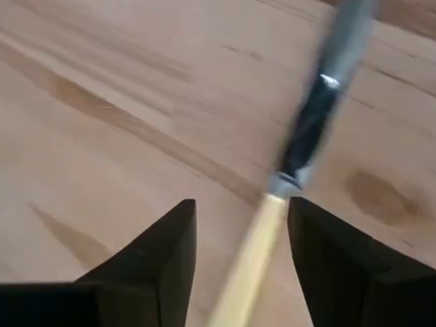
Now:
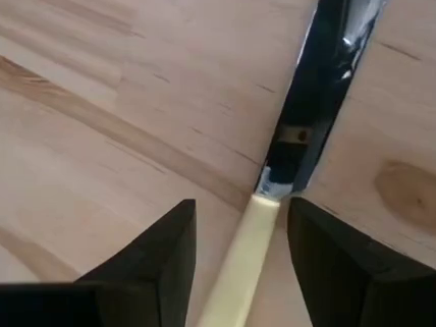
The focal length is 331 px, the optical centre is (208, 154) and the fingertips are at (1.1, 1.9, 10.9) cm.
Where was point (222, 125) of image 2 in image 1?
[246, 145]
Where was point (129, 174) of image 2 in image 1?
[175, 178]
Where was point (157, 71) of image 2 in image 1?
[203, 107]
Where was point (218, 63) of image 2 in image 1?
[247, 104]
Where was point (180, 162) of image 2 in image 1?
[214, 170]
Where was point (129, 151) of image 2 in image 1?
[177, 161]
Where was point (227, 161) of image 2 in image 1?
[247, 170]
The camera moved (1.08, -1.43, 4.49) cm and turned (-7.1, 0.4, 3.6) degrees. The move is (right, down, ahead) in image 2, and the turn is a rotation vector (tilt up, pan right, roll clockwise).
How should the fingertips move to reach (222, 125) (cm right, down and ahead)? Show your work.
Match in image 1: (246, 145)
Lens distortion: small
Corrected for the turn = (246, 145) rotated by (7.1, -0.4, -3.6) degrees = (242, 101)
Shift in y = 101 - 125 = -24 px
Pixels from centre = 101 - 154 = -53 px
Depth = (focal length * move down - pixels from centre * move ahead) / shift = (331 * (-1.43) - (-53) * 4.49) / (-24) = (-473.33 - (-237.97)) / (-24) = -235.36 / (-24) = 9.8 cm
Right of the camera = (x - centre x) * depth / focal length = (222 - 208) * 9.8 / 331 = 0.4 cm
Down from the camera = (y - centre y) * depth / focal length = (125 - 154) * 9.8 / 331 = -0.9 cm
From the fingertips = (right, down, depth) - fingertips = (0.4, -0.9, 9.8) - (1.1, 1.9, 10.9) = (-0.7, -2.8, -1.1) cm
Is that point where the fingertips would close? no
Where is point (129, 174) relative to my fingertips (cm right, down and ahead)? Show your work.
Match in image 1: (175, 178)
Lens distortion: small
Corrected for the turn = (175, 178) rotated by (7.1, -0.4, -3.6) degrees = (173, 139)
Shift in x = 173 - 129 = 44 px
Pixels from centre = 173 - 208 = -35 px
Depth = (focal length * move right - pixels from centre * move ahead) / shift = (331 * 1.08 - (-35) * 4.49) / 44 = (357.48 - (-157.15)) / 44 = 514.63 / 44 = 11.7 cm
Right of the camera = (x - centre x) * depth / focal length = (129 - 208) * 11.7 / 331 = -2.8 cm
Down from the camera = (y - centre y) * depth / focal length = (174 - 154) * 11.7 / 331 = 0.7 cm
From the fingertips = (right, down, depth) - fingertips = (-2.8, 0.7, 11.7) - (1.1, 1.9, 10.9) = (-3.9, -1.2, 0.8) cm
Is that point where the fingertips would close? maybe
